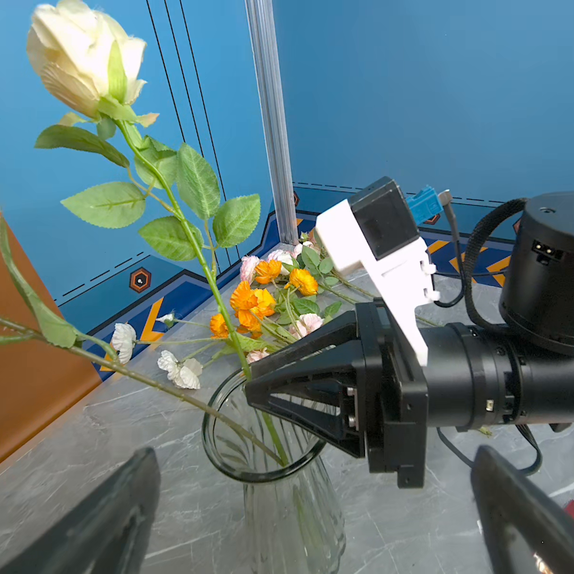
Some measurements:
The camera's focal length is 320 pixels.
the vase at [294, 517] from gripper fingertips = 20.3 cm
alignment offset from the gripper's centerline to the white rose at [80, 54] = left 15.0 cm, then up 11.7 cm
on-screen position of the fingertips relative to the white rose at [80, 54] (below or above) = below
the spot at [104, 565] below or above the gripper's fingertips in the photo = below
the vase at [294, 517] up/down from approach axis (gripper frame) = down 18.3 cm
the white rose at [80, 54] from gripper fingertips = 26.9 cm
